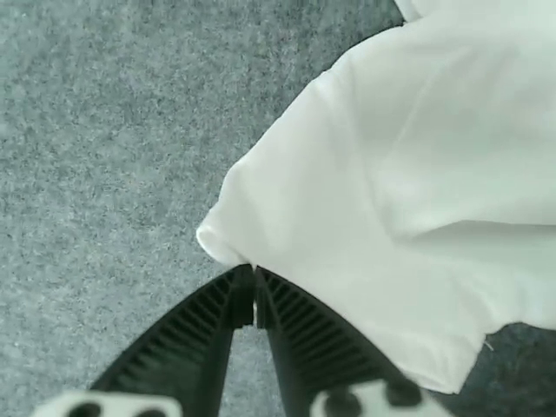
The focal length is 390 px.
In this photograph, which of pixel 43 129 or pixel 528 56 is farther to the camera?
pixel 43 129

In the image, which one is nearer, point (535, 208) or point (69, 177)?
point (535, 208)

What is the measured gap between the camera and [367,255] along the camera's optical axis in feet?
0.590

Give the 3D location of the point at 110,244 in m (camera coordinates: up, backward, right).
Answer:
(-0.019, -0.213, -0.090)

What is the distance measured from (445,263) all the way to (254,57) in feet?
0.423

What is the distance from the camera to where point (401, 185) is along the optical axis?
173 mm

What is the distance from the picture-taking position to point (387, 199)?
0.573 ft

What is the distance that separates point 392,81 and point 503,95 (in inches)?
1.76

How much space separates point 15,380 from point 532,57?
0.321 meters

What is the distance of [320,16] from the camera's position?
177 millimetres

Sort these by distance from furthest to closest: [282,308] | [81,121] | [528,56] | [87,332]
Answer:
[87,332]
[81,121]
[528,56]
[282,308]

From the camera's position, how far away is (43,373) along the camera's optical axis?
0.235 m

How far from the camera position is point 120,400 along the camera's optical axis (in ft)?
0.240

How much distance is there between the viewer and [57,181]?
21.0 centimetres

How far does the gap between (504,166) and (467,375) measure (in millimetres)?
108

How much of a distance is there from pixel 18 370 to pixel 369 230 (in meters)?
0.226

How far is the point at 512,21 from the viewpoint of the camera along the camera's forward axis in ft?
0.508

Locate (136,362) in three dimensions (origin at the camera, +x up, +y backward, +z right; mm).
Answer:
(-34, -86, -30)

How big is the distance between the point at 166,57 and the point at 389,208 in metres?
0.127

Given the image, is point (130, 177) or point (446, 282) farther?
point (130, 177)

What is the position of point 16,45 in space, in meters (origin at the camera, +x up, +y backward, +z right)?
(0.083, -0.198, -0.132)

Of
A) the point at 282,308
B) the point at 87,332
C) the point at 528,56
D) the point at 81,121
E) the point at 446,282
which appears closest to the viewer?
the point at 282,308

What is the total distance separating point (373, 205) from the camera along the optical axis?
6.93 inches
